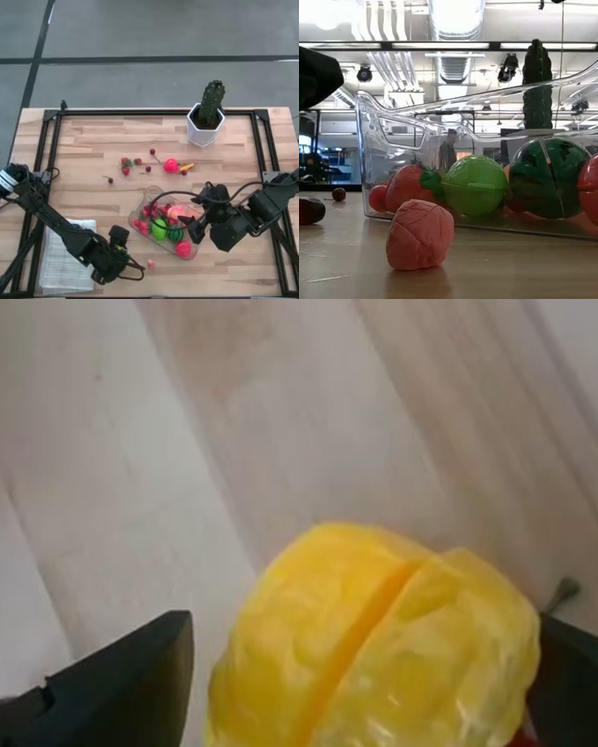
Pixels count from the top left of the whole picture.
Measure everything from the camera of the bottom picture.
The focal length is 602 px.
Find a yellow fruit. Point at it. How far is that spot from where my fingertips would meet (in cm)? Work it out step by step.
Where the fingertips would meet: pixel (356, 637), depth: about 11.0 cm
Yellow fruit: pixel (370, 685), depth: about 8.6 cm
Forward = object depth - fingertip depth = 8.6 - 11.0 = -2.4 cm
Right of the fingertips: about 0.0 cm
Down from the fingertips: about 0.3 cm
Distance = sqrt(forward^2 + right^2 + down^2) = sqrt((-2.4)^2 + 0.0^2 + 0.3^2) = 2.4 cm
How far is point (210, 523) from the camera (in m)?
0.13
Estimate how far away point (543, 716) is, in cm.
9.5
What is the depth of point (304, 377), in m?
0.13
